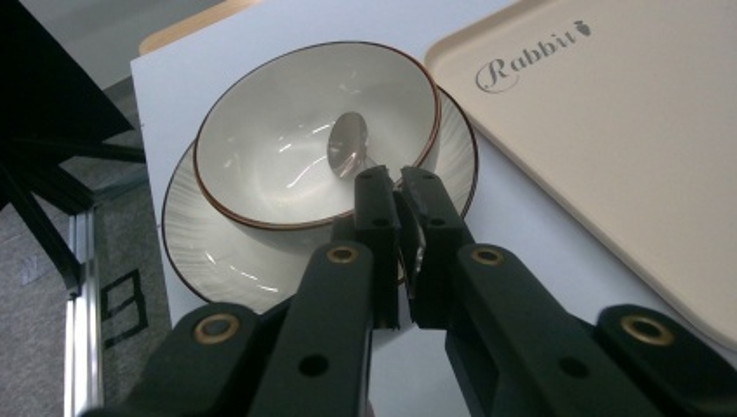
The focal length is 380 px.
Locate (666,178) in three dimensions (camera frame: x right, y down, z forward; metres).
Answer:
(0.158, -0.016, 0.196)

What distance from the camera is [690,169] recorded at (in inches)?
7.73

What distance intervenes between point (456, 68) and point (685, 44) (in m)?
0.147

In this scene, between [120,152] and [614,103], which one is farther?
[120,152]

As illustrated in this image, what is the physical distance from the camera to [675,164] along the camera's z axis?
0.200 meters

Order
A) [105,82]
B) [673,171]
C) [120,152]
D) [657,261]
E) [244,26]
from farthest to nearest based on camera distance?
1. [105,82]
2. [120,152]
3. [244,26]
4. [673,171]
5. [657,261]

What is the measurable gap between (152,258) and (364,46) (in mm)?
1143

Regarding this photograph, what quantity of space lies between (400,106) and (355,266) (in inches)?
5.31

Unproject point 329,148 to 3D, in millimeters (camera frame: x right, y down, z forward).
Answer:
(-21, -34, 215)

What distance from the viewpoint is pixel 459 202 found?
0.594 ft

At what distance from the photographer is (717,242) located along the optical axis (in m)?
0.173

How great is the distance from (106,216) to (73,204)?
0.099 m

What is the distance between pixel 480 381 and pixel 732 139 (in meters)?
0.229

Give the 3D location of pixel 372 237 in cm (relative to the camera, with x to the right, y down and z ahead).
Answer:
(0.1, 0.7, 8.6)

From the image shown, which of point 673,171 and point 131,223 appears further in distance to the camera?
point 131,223

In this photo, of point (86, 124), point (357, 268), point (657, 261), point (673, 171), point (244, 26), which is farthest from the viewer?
point (86, 124)

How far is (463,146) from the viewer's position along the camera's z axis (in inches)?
7.93

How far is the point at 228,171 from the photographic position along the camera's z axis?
0.187 meters

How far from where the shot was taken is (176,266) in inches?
7.66

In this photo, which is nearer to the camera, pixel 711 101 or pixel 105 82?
pixel 711 101

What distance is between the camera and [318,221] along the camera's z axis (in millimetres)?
135

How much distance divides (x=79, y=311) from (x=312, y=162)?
45.60 inches

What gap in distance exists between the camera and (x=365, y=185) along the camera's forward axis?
111mm
